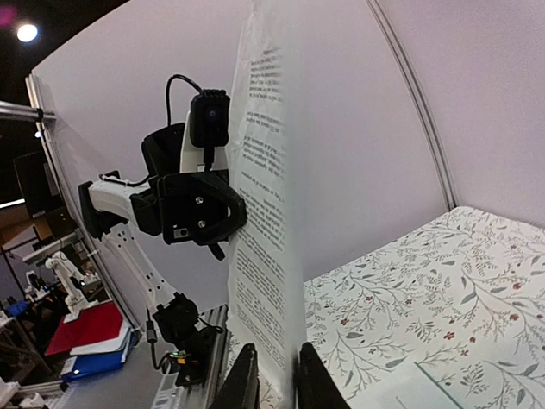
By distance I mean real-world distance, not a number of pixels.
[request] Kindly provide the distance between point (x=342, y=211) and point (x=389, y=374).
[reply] A straight line from point (x=342, y=211) to point (x=389, y=374) would be 47.9 cm long.
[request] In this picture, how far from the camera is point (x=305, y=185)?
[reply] From the lens, point (x=305, y=185) is about 74.9 cm away.
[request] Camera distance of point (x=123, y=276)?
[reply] Relative to the camera, point (x=123, y=276) sits at a depth of 76.8 cm.
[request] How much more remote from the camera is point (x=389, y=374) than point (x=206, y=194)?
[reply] Point (x=389, y=374) sits deeper in the scene than point (x=206, y=194), by 9.8 cm.
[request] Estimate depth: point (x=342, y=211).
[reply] Point (x=342, y=211) has a depth from the camera of 76.8 cm.
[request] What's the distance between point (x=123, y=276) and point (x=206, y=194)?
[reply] The real-world distance between point (x=123, y=276) and point (x=206, y=194) is approximately 68.2 cm.
